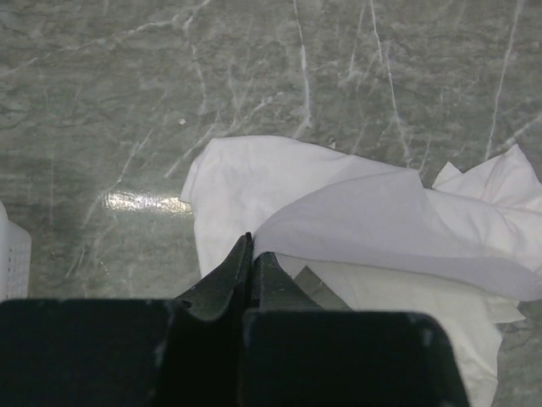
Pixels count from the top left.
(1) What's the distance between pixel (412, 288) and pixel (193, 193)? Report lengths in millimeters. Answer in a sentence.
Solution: The direct distance between pixel (412, 288) and pixel (193, 193) works out to 266 millimeters.
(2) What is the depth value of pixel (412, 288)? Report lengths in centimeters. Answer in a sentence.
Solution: Pixel (412, 288) appears at a camera distance of 37.2 centimeters.
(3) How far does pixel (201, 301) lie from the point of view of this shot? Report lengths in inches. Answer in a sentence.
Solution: From where the picture was taken, pixel (201, 301) is about 3.1 inches away.
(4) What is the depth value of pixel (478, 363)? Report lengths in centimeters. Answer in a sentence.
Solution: The depth of pixel (478, 363) is 35.1 centimeters.
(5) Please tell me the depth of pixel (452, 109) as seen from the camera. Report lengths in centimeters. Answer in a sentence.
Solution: In camera coordinates, pixel (452, 109) has a depth of 41.5 centimeters.
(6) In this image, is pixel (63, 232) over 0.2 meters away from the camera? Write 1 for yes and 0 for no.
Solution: 1
